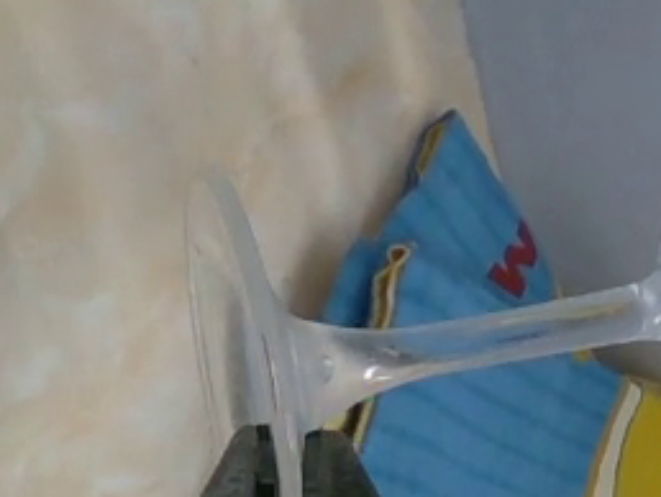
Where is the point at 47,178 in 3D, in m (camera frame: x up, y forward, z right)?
(0.015, 0.215, -0.060)

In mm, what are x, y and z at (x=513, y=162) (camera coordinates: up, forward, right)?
(32, 377, 68)

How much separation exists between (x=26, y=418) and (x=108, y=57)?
8.2cm

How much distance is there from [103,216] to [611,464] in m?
0.222

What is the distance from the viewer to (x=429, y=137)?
310 mm

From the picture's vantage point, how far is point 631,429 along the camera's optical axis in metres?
0.366

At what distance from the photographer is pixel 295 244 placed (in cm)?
27.1

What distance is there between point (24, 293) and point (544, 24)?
228mm

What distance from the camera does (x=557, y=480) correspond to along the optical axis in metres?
0.343

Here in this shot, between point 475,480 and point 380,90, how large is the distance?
0.121 m

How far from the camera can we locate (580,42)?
36.2 cm

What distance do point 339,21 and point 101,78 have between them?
0.083 meters

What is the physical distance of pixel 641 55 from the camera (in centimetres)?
35.1

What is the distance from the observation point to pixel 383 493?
0.837ft

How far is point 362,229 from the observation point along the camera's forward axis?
292mm

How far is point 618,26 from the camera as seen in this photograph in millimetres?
351

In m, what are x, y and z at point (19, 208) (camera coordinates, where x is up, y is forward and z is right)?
(0.008, 0.211, -0.065)
